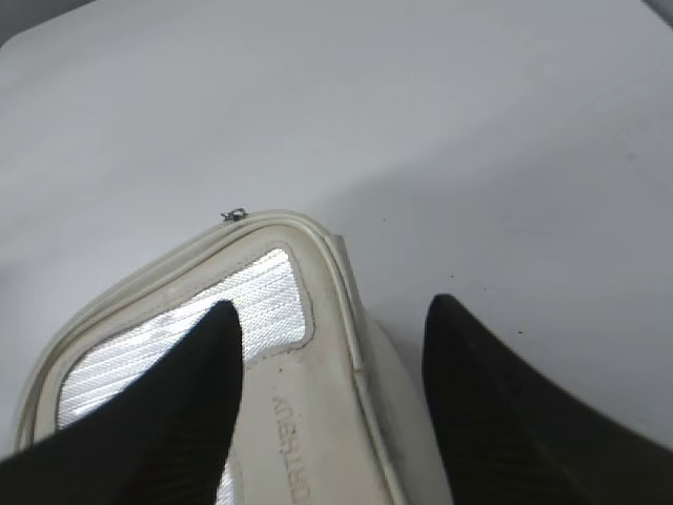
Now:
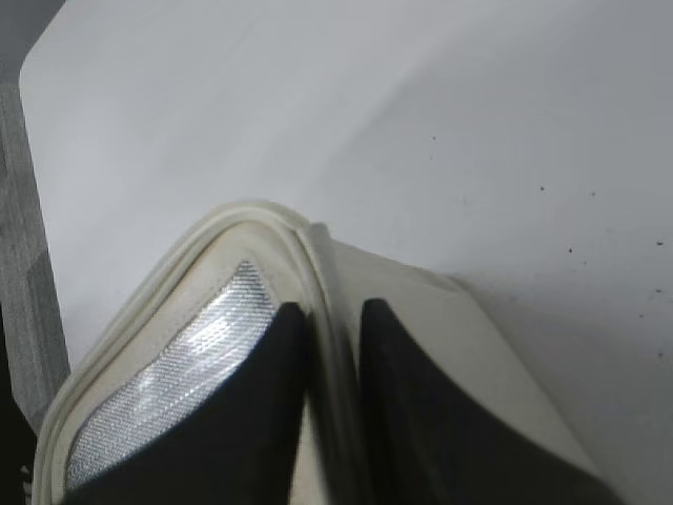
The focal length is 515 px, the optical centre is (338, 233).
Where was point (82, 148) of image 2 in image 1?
[60, 136]
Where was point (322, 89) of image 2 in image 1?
[320, 161]
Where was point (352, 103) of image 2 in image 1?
[342, 178]
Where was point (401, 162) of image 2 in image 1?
[371, 231]
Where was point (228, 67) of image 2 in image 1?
[240, 119]
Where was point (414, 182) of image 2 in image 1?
[378, 248]
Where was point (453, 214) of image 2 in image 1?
[402, 277]
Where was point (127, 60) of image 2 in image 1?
[139, 80]
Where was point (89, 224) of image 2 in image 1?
[45, 203]
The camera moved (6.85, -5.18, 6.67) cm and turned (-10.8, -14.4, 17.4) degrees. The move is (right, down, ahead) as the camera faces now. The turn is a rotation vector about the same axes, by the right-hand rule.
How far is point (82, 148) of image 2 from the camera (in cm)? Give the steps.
Match in image 1: (60, 136)
Lens distortion: small
With the camera's turn undone = (60, 136) rotated by (10.8, 14.4, -17.4) degrees = (173, 113)
Disparity in x = 173 − 82 = 91 px
Pixels from centre = 173 − 338 = -165 px
Depth = (focal length × move right − pixels from centre × move ahead) ÷ disparity = (515 × 6.85 − (-165) × 6.67) ÷ 91 = (3527.75 − (-1100.55)) ÷ 91 = 4628.3 ÷ 91 = 50.9 cm
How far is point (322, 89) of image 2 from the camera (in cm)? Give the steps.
Match in image 1: (320, 161)
Lens distortion: small
With the camera's turn undone = (320, 161) rotated by (10.8, 14.4, -17.4) degrees = (414, 46)
Disparity in x = 414 − 322 = 92 px
Pixels from centre = 414 − 338 = 76 px
Depth = (focal length × move right − pixels from centre × move ahead) ÷ disparity = (515 × 6.85 − 76 × 6.67) ÷ 92 = (3527.75 − 506.92) ÷ 92 = 3020.83 ÷ 92 = 32.8 cm
